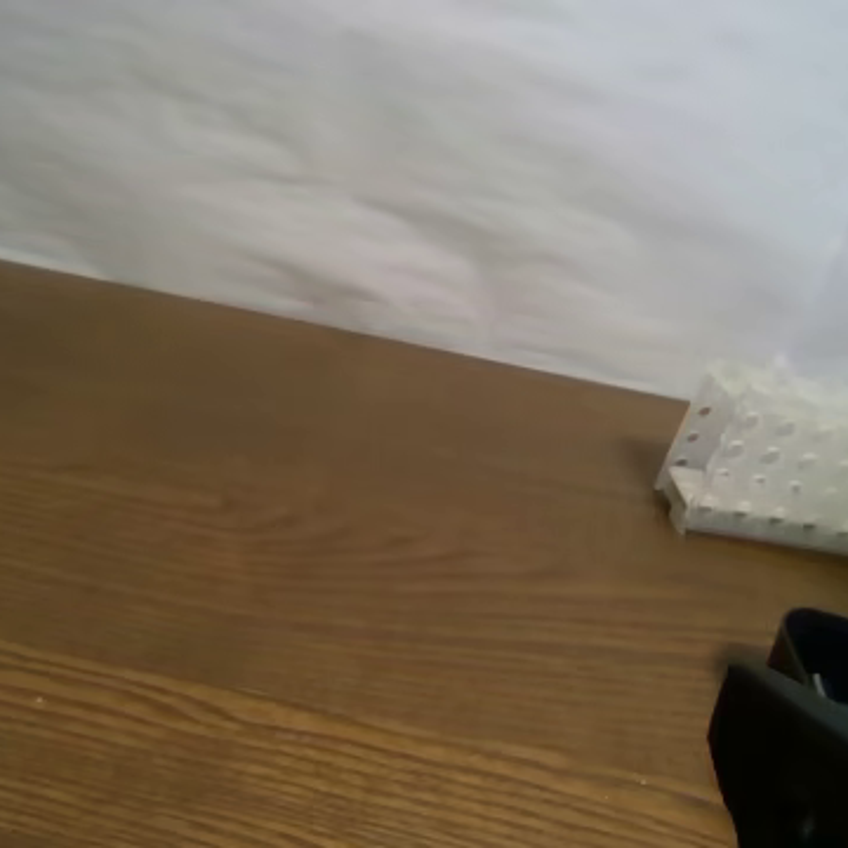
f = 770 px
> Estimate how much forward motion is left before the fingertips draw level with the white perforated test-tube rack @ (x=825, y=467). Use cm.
~33.0 centimetres
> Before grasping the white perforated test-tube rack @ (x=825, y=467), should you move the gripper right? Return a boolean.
true
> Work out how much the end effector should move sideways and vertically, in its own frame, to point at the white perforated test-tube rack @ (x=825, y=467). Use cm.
right: 26.4 centimetres / down: 14.4 centimetres
